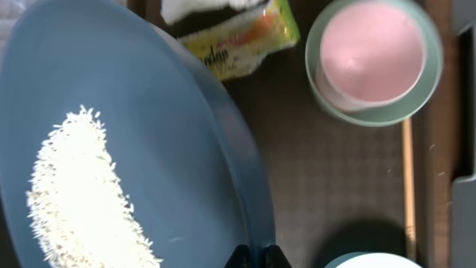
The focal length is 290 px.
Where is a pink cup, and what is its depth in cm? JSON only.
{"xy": [370, 67], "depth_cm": 21.0}
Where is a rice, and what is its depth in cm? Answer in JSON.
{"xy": [94, 242], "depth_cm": 17.1}
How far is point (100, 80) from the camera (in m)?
0.147
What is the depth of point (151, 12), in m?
0.297
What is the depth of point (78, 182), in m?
0.171
